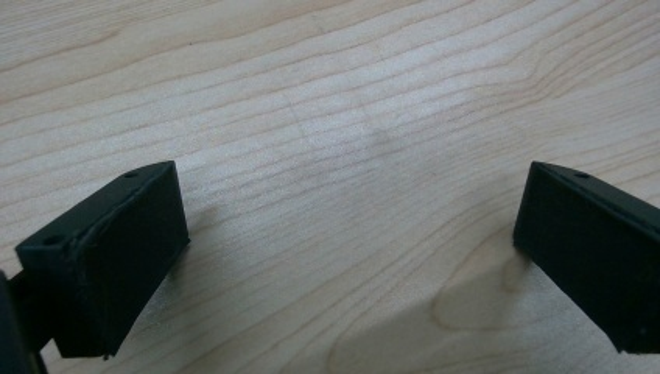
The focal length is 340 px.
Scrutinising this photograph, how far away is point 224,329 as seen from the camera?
8.8 centimetres

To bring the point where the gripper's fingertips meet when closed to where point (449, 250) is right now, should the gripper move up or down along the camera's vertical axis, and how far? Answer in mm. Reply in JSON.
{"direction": "down", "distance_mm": 23}

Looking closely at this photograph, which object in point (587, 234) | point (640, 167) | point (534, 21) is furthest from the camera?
point (534, 21)

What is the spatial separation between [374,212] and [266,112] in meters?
0.05

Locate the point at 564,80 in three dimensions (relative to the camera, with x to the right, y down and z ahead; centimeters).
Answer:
(8.2, -3.8, 11.8)

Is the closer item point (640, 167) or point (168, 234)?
point (168, 234)

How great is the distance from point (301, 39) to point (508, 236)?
0.10m

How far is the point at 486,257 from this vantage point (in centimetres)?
9.5

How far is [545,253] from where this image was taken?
0.08 meters

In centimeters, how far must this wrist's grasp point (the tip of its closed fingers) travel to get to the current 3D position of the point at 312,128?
1.8

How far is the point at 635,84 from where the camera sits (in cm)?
11.8

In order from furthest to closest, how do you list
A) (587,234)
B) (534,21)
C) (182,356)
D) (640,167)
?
(534,21) > (640,167) > (182,356) > (587,234)

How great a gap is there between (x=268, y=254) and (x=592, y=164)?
4.10 inches

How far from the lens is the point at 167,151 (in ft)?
0.35

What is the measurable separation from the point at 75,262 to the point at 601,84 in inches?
6.19

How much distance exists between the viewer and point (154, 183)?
0.07 metres

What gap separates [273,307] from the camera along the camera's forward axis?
90 millimetres

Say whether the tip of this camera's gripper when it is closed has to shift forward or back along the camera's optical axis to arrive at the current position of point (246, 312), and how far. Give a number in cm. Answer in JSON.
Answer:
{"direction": "back", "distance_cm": 1.8}

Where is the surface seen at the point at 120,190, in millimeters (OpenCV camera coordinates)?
(-42, 1, 67)

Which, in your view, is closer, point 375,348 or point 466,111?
point 375,348

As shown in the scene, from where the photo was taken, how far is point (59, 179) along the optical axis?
0.333ft

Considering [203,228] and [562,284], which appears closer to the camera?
[562,284]

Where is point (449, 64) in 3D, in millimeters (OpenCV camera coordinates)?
(42, -43, 119)

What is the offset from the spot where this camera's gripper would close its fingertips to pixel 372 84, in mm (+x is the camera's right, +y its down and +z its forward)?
(10, -30, 8)

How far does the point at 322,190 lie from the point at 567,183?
0.06 metres

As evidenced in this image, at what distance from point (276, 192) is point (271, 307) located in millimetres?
33

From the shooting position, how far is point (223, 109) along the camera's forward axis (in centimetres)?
11.1
